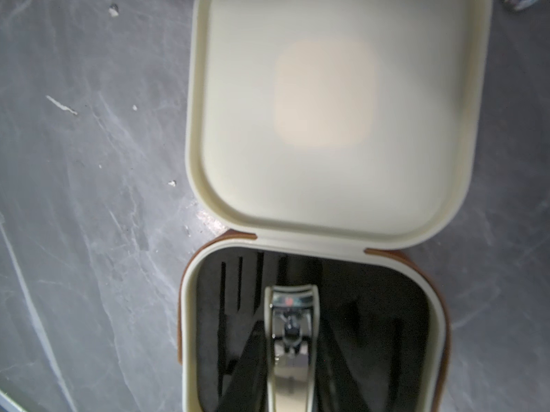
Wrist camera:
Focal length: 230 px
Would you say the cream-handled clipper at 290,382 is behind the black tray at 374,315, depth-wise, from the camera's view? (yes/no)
no
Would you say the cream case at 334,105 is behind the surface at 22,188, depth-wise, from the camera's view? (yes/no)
no
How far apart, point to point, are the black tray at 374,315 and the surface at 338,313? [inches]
0.6 in
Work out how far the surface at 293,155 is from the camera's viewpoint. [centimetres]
10.2 cm
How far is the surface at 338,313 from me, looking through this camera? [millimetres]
108 mm
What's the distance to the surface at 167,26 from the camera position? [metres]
0.103 m
